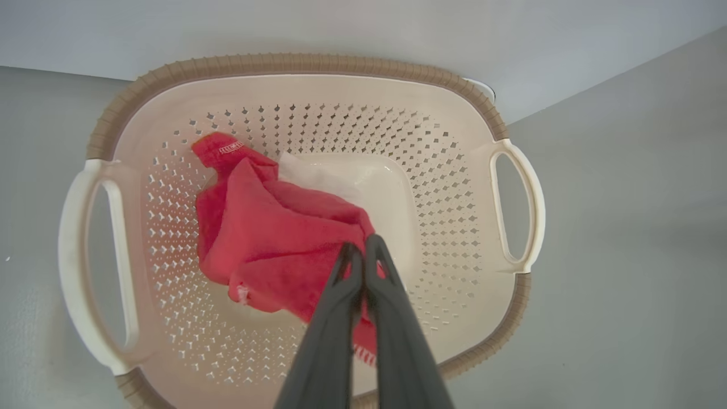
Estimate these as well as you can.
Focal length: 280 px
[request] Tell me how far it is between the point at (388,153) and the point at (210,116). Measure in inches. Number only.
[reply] 7.0
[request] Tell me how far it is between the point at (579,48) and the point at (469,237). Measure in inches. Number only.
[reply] 6.6
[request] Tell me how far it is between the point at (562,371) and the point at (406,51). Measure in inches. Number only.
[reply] 20.6
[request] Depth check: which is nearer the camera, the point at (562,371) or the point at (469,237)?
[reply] point at (469,237)
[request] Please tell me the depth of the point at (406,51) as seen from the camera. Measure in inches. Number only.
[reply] 7.6
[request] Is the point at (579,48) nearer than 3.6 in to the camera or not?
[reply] No
